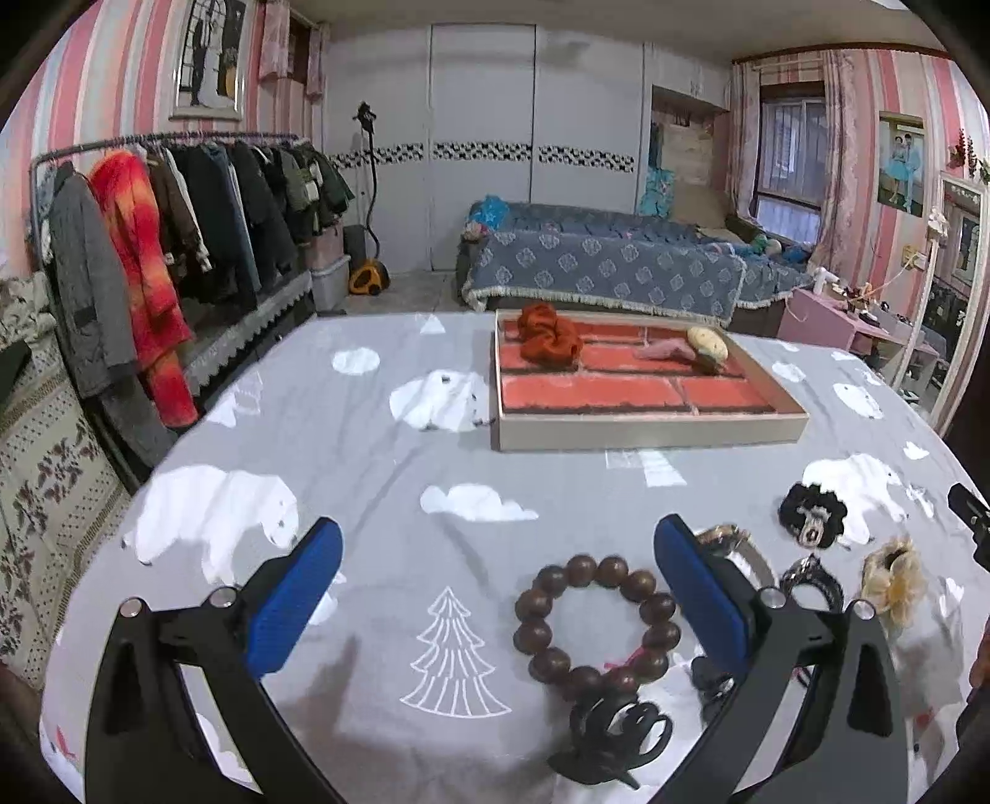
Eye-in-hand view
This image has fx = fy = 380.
To pick up the orange scrunchie, how wide is it across? Give it in millimetres. Answer in JSON.

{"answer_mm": 82}

How far is the bear-print counter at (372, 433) away from the orange scrunchie at (548, 339)? Give it in millimetres. Answer in JSON.

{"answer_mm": 230}

Of the two, the orange scrunchie and the bear-print counter, which is closest to the camera? Answer in JSON.

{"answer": "bear-print counter"}

